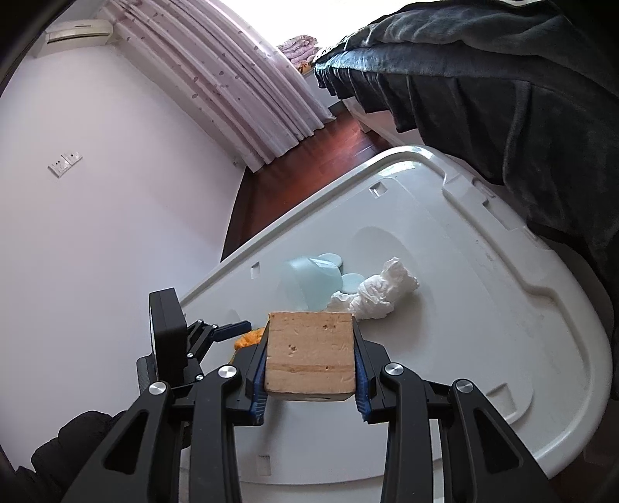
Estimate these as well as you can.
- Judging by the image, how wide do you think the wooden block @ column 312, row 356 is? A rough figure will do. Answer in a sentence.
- In reality, the wooden block @ column 312, row 356 is 3 centimeters wide.
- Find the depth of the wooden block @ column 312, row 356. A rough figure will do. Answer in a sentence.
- The camera sees the wooden block @ column 312, row 356 at a depth of 8 centimeters.
